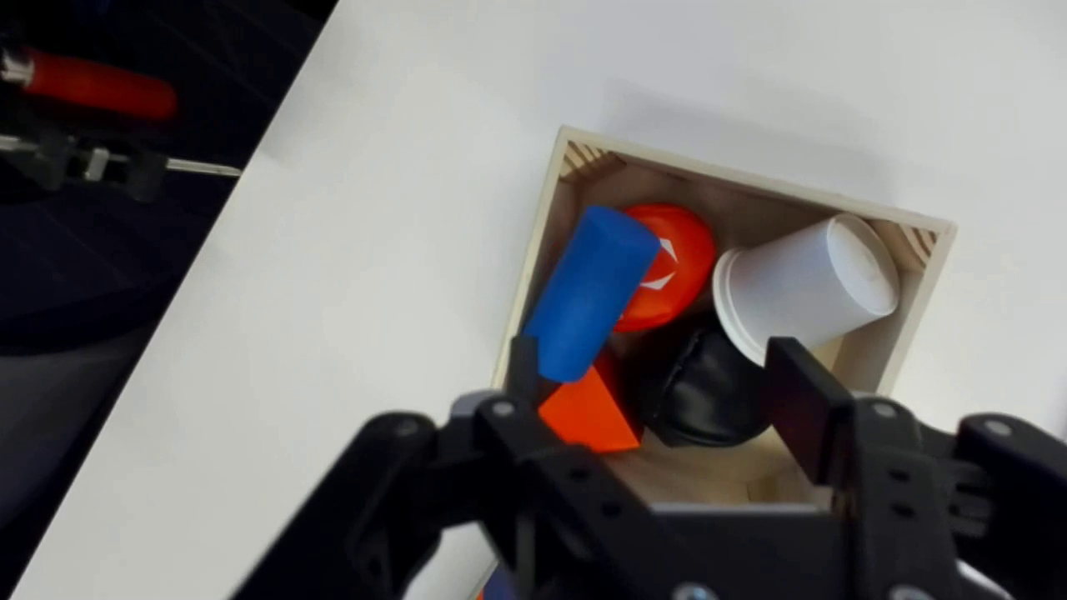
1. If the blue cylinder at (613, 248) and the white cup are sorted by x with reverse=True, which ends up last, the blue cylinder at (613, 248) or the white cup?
The blue cylinder.
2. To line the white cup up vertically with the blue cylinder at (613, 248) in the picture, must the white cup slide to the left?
Yes.
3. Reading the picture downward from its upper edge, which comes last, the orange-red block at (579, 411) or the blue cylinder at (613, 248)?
The orange-red block.
